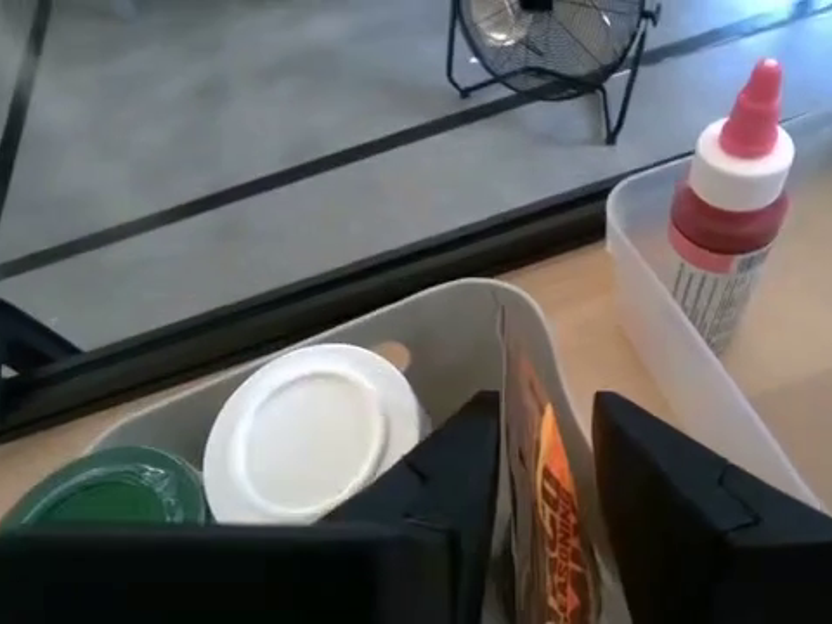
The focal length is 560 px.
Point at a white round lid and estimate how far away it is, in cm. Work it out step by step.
Position in the image: (316, 432)
Endpoints: (208, 500), (397, 368)
Span in pixels = √((397 - 208)² + (500 - 368)²) = 231 px
Physical span ≈ 4.4 cm
Depth = focal length · physical span / span in pixels = 560 · 4.4 / 231 = 10.7 cm
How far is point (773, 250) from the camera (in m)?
0.257
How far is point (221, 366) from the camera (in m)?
0.252
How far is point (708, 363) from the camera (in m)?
0.164
